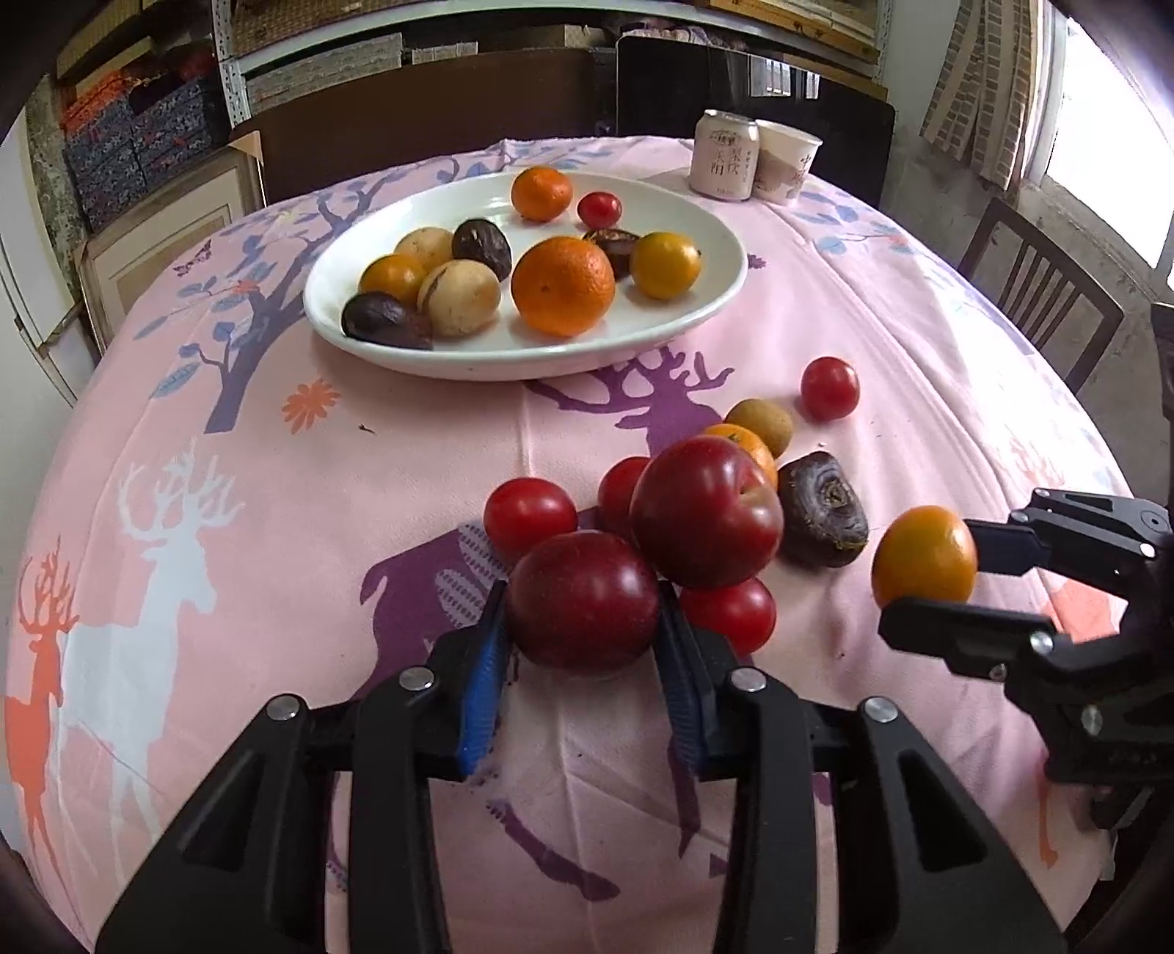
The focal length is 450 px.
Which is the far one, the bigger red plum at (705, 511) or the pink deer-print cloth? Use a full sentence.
Between the pink deer-print cloth and the bigger red plum at (705, 511), the one that lies farther from the camera is the pink deer-print cloth.
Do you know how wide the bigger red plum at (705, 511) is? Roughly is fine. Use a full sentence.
The bigger red plum at (705, 511) has a width of 4 centimetres.
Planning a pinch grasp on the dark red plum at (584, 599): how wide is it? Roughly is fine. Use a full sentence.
To fit around the dark red plum at (584, 599), the fingers should spread 4 centimetres.
